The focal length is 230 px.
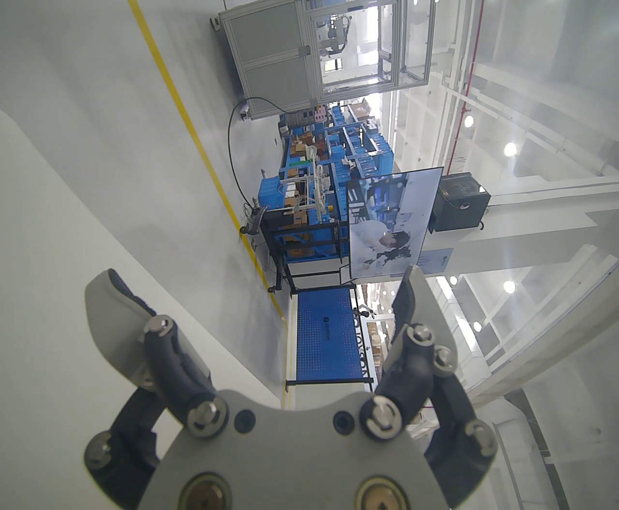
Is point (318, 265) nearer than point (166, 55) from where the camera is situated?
No

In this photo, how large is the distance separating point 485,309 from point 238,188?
5177 millimetres

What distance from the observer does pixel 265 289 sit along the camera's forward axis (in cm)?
276.0

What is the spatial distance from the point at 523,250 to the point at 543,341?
1612 millimetres

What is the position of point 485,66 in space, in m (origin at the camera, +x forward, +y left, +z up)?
(3.360, -3.026, 3.072)

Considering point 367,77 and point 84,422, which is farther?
point 367,77

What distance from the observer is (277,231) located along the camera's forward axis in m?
2.643

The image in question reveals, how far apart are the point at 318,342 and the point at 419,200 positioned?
2.293 m

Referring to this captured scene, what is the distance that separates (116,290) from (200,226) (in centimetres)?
163.3

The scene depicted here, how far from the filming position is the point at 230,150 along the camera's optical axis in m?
2.173

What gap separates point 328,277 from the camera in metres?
3.735

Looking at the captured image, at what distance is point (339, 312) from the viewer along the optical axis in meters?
3.613

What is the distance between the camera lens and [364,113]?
5.140 meters

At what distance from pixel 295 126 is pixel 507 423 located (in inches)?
283.68

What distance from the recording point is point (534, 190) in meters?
3.197

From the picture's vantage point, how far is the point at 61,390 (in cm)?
18.2

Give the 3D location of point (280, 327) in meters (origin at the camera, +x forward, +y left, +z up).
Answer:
(3.191, 0.213, -0.937)

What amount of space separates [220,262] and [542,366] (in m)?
5.547

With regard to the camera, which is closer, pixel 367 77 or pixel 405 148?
pixel 367 77

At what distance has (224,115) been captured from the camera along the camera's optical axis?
2.119m

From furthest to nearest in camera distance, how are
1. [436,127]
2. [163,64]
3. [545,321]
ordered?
[436,127] → [545,321] → [163,64]

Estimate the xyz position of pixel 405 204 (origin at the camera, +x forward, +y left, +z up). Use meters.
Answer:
(2.255, -1.083, 0.542)

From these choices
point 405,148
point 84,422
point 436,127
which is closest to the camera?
point 84,422
